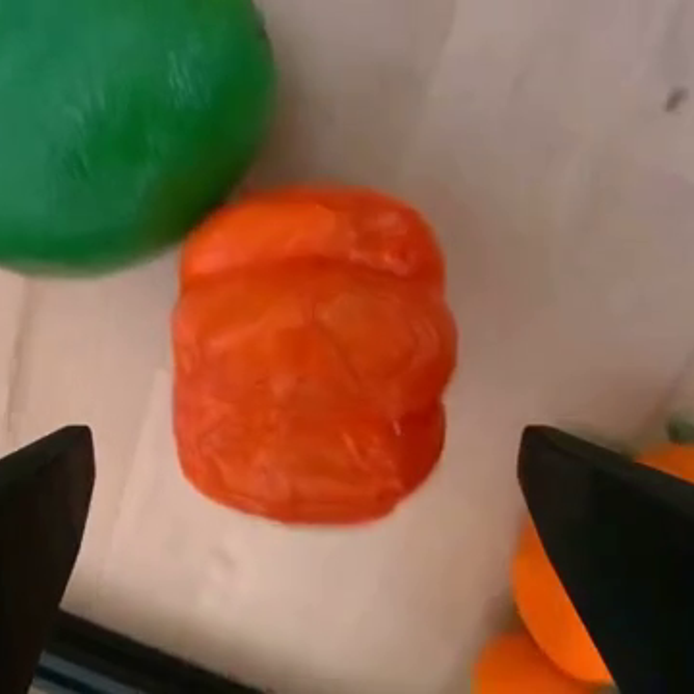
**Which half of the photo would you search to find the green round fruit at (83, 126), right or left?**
left

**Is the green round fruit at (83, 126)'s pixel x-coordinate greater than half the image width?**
no

